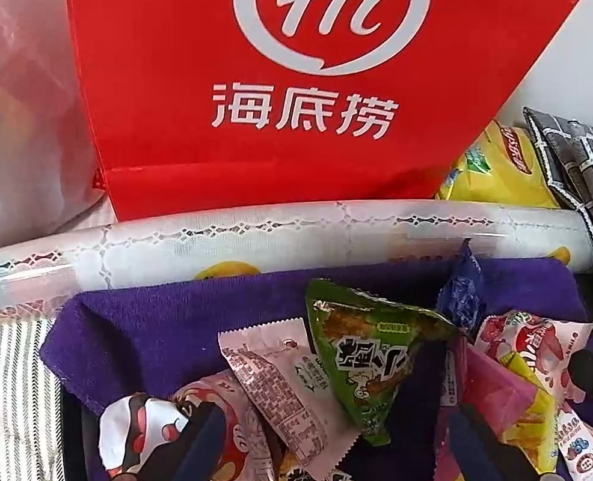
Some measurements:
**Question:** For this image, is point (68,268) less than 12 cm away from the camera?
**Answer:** No

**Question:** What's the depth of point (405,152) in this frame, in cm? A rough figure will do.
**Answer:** ~21 cm

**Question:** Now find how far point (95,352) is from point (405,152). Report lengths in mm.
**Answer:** ~199 mm

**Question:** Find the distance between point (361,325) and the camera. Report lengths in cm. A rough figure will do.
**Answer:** ~14 cm

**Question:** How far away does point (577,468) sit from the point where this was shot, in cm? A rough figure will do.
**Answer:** ~14 cm

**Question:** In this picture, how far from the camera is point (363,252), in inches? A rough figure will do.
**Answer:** ~8 in

